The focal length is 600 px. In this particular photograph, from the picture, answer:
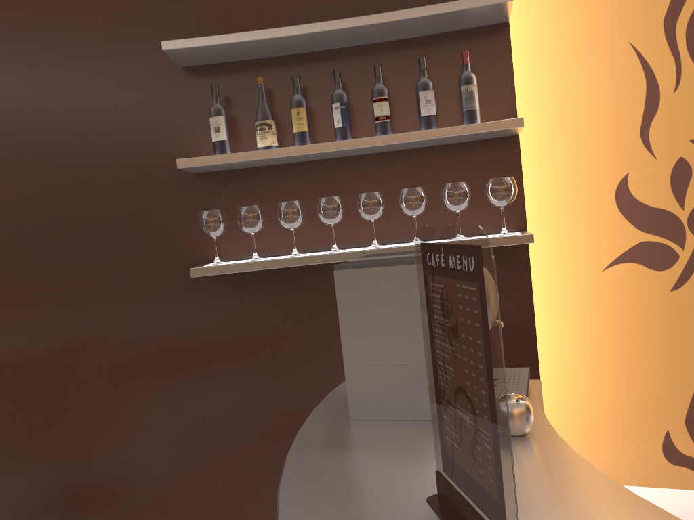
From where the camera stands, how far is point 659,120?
290 centimetres

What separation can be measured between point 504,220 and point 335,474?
1525 millimetres

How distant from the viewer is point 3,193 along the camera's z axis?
248 centimetres

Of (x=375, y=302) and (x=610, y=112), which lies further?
(x=610, y=112)

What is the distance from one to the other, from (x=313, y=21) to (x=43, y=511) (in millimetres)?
2368

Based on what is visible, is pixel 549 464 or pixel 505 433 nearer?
pixel 505 433

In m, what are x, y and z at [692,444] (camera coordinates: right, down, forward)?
(1.72, 0.92, 2.99)

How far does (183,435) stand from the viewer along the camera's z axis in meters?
2.62

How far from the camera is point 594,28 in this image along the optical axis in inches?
117

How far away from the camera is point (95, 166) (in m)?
2.52

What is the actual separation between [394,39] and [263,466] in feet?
6.23

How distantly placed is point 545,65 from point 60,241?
2.46 meters

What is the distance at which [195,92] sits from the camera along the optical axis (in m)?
2.53

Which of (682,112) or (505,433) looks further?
(682,112)

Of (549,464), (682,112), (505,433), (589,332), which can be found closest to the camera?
(505,433)

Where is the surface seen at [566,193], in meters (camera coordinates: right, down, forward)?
(1.13, -0.34, 3.09)

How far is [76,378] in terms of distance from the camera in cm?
256

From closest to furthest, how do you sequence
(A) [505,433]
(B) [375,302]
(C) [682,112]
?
(A) [505,433], (B) [375,302], (C) [682,112]

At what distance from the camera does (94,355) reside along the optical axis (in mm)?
2564

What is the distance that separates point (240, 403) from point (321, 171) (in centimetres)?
106

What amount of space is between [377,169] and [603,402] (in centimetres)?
176

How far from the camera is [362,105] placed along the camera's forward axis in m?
2.50

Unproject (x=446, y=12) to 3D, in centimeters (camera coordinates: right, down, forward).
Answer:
(36, -90, 218)
